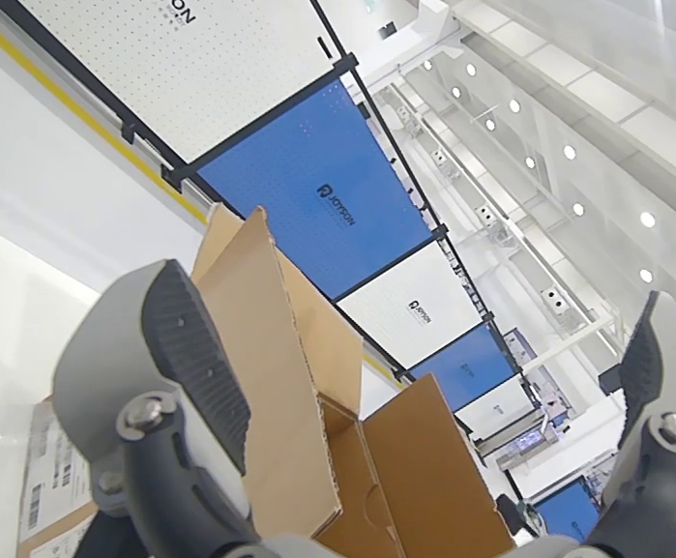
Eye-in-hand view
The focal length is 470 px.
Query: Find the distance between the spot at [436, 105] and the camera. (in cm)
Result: 776.4 cm
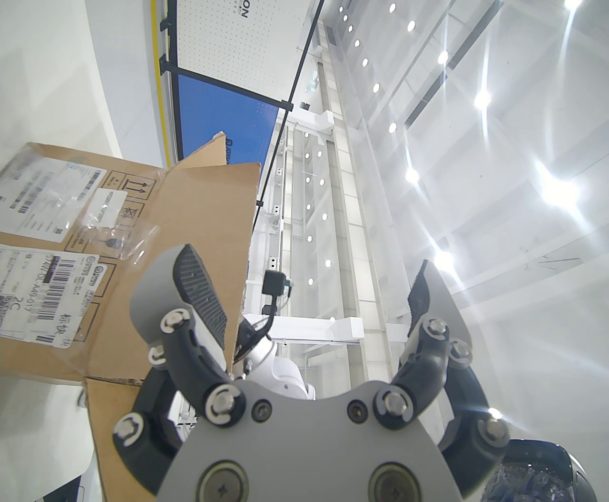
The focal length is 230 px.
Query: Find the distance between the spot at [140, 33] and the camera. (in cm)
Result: 137.9 cm
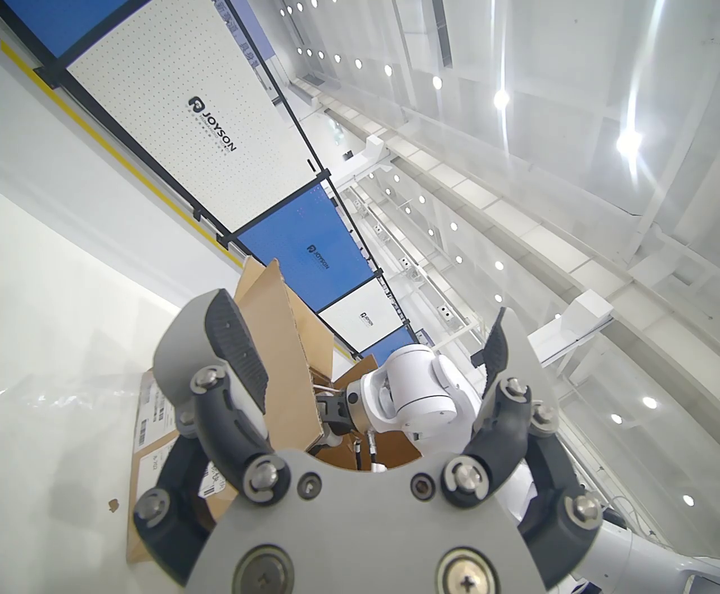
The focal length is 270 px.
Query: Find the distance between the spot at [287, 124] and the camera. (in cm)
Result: 202.1 cm
